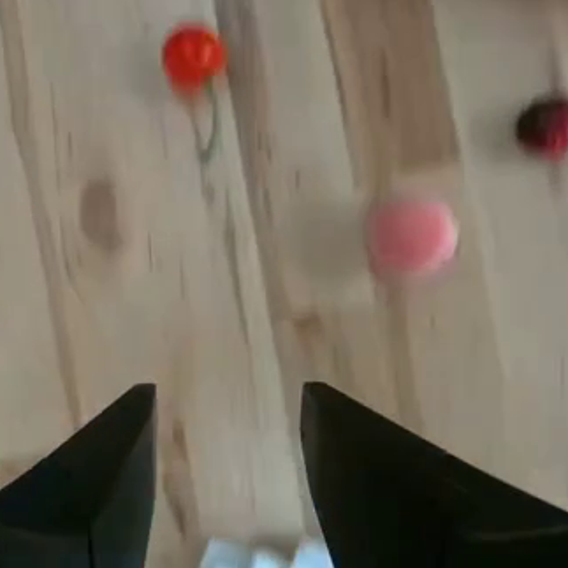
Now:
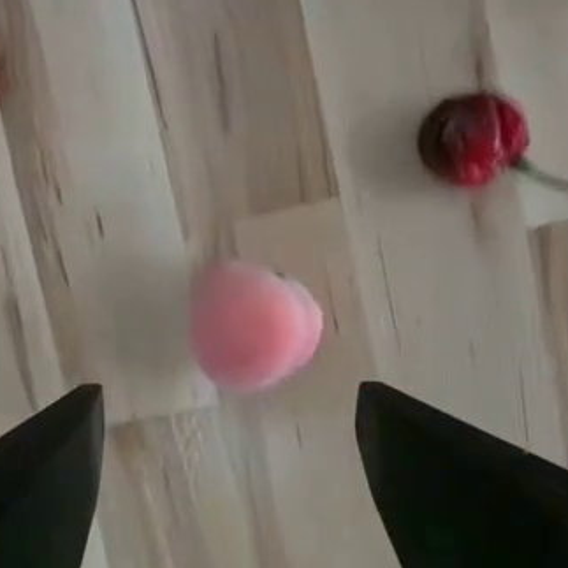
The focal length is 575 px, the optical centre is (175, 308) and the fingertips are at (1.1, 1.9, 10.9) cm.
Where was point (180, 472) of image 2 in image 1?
[344, 347]
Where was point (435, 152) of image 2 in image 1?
[531, 133]
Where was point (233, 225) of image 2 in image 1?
[389, 180]
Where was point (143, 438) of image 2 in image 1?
[318, 323]
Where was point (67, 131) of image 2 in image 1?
[277, 113]
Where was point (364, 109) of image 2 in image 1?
[481, 106]
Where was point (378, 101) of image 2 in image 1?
[490, 100]
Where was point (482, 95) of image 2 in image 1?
[560, 102]
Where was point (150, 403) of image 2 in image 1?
[325, 299]
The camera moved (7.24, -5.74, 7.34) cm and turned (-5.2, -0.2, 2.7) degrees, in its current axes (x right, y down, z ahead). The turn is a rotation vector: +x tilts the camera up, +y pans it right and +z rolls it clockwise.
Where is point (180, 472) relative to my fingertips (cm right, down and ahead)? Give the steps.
Match in image 1: (344, 347)
Lens distortion: small
Without the rotation = (344, 347) rotated by (5.2, 0.2, -2.7) degrees = (346, 287)
Disparity in y = 287 - 472 = -185 px
Pixels from centre = 287 - 308 = -21 px
Depth = (focal length × move down - pixels from centre × move ahead) / disparity = (575 × (-5.74) - (-21) × 7.34) / (-185) = (-3300.5 - (-154.14)) / (-185) = -3146.36 / (-185) = 17.0 cm
Right of the camera = (x - centre x) × depth / focal length = (180 - 175) × 17.0 / 575 = 0.1 cm
Down from the camera = (y - centre y) × depth / focal length = (472 - 308) × 17.0 / 575 = 4.8 cm
From the fingertips = (right, down, depth) - fingertips = (0.1, 4.8, 17.0) - (1.1, 1.9, 10.9) = (-1.0, 2.9, 6.1) cm
Between the fingers? no
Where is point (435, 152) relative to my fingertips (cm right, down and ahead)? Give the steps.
Match in image 1: (531, 133)
Lens distortion: small
Without the rotation = (531, 133) rotated by (5.2, 0.2, -2.7) degrees = (536, 56)
Disparity in x = 536 - 435 = 101 px
Pixels from centre = 536 - 175 = 361 px
Depth = (focal length × move right - pixels from centre × move ahead) / disparity = (575 × 7.24 - 361 × 7.34) / 101 = (4163 - 2649.74) / 101 = 1513.26 / 101 = 15.0 cm
Right of the camera = (x - centre x) × depth / focal length = (435 - 175) × 15.0 / 575 = 6.8 cm
Down from the camera = (y - centre y) × depth / focal length = (152 - 308) × 15.0 / 575 = -4.1 cm
From the fingertips = (right, down, depth) - fingertips = (6.8, -4.1, 15.0) - (1.1, 1.9, 10.9) = (5.7, -6.0, 4.1) cm
Between the fingers? no
